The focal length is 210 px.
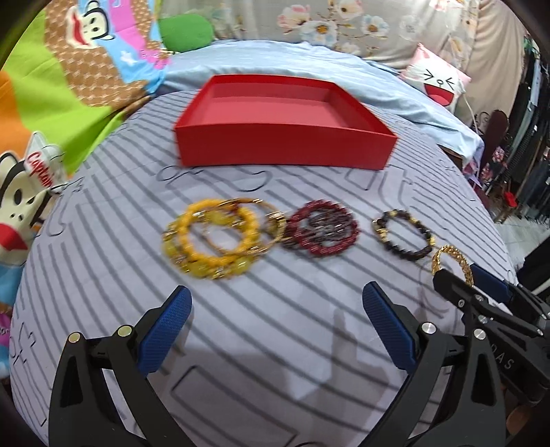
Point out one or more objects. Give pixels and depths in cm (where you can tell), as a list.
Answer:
- grey striped bedsheet (275, 344): 11.6 cm
- cat-face pillow (437, 83)
- cartoon-print blanket (68, 86)
- light blue cover (378, 76)
- empty red box (285, 151): 20.5 cm

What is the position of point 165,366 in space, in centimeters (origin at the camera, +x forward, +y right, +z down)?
(9.7, -6.9, 9.0)

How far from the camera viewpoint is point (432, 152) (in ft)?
1.01

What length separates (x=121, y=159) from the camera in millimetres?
214

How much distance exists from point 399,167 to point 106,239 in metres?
0.35

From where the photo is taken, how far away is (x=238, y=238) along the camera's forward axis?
0.535 ft

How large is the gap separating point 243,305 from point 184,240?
0.06 metres

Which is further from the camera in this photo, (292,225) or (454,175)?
(454,175)

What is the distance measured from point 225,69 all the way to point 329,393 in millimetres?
616

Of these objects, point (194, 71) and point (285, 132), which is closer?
point (285, 132)

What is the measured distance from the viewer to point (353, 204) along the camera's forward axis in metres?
0.20

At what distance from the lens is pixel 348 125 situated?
307 mm

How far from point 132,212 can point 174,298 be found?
0.12 metres

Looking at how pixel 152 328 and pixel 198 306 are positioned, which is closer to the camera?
pixel 152 328

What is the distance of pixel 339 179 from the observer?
216mm

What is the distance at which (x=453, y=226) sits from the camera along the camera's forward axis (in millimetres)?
193

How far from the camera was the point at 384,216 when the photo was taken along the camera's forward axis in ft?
0.60

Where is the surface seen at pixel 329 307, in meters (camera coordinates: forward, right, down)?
(0.134, 0.038, 0.058)
